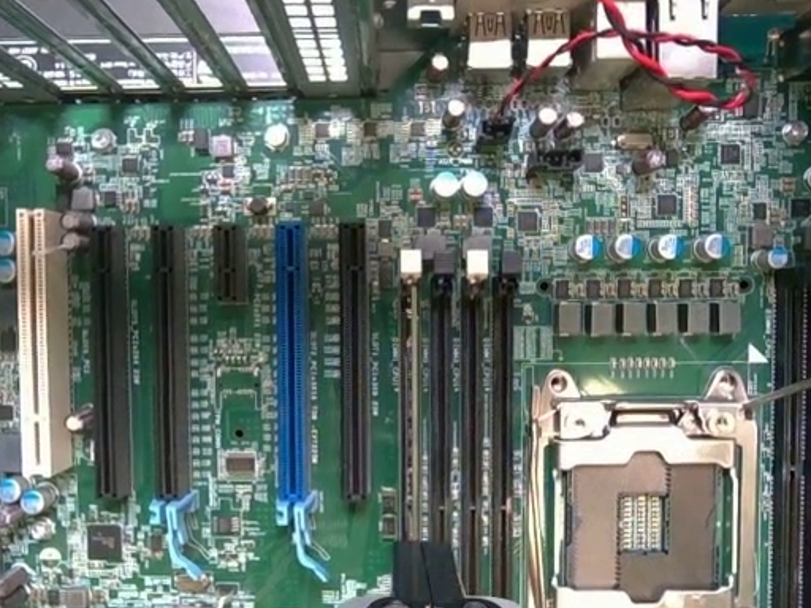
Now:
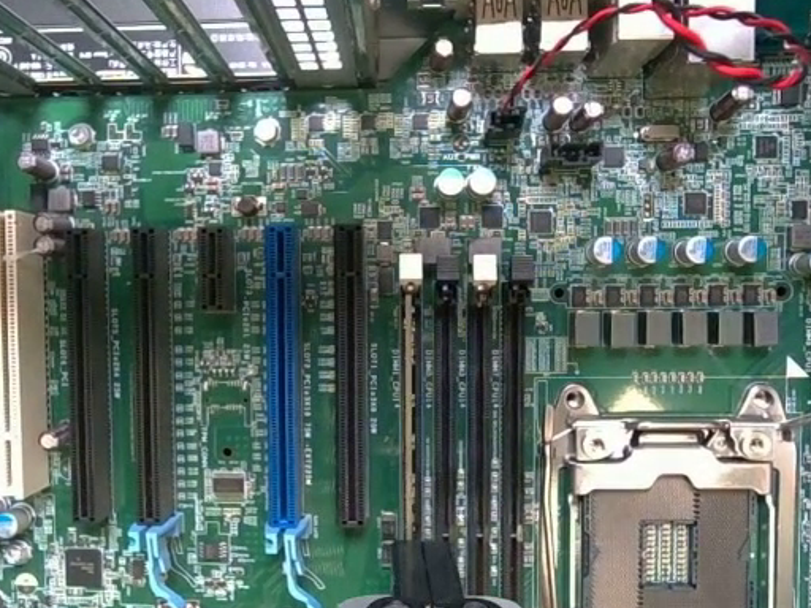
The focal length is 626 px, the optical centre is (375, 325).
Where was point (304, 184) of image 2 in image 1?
[311, 186]
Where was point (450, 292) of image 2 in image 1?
[446, 285]
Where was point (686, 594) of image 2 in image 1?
[659, 559]
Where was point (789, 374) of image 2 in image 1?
[751, 359]
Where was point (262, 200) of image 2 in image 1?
[272, 200]
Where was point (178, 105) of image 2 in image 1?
[193, 112]
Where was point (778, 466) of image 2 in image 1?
[741, 442]
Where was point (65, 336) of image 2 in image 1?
[88, 326]
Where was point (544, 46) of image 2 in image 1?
[530, 62]
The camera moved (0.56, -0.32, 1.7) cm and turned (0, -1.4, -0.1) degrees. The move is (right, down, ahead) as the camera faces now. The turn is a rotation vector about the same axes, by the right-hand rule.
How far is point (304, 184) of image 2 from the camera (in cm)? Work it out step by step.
In image 1: (311, 186)
Lens distortion: small
Without the rotation = (311, 186) rotated by (0, 1.4, 0.1) degrees = (327, 186)
Parallax in x = 327 - 304 = 23 px
Pixels from centre = 327 - 375 = -48 px
Depth = (focal length × move right - pixels from centre × move ahead) / parallax = (626 × 0.56 - (-48) × 1.7) / 23 = (350.56 - (-81.6)) / 23 = 432.16 / 23 = 18.8 cm
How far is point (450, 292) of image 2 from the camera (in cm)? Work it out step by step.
In image 1: (446, 285)
Lens distortion: small
Without the rotation = (446, 285) rotated by (0, 1.4, 0.1) degrees = (462, 285)
Parallax in x = 462 - 450 = 12 px
Pixels from centre = 462 - 375 = 87 px
Depth = (focal length × move right - pixels from centre × move ahead) / parallax = (626 × 0.56 - 87 × 1.7) / 12 = (350.56 - 147.9) / 12 = 202.66 / 12 = 16.9 cm
